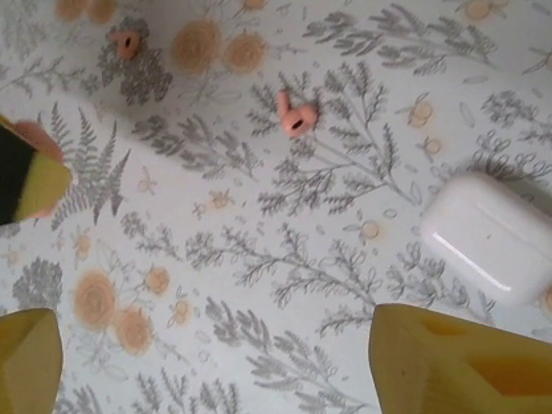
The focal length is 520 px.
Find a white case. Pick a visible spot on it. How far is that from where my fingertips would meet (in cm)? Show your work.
Where the fingertips would meet: at (215, 330), depth ≈ 9.3 cm
White case: at (495, 237), depth ≈ 22.8 cm
Forward = object depth - fingertip depth = 22.8 - 9.3 = 13.5 cm
Right of the fingertips ≈ 12.6 cm
Down from the fingertips ≈ 1.1 cm
Distance = sqrt(forward^2 + right^2 + down^2) = sqrt(13.5^2 + 12.6^2 + 1.1^2) = 18.5 cm
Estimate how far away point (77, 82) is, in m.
0.425
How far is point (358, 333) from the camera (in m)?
0.271
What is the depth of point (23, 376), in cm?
7.7
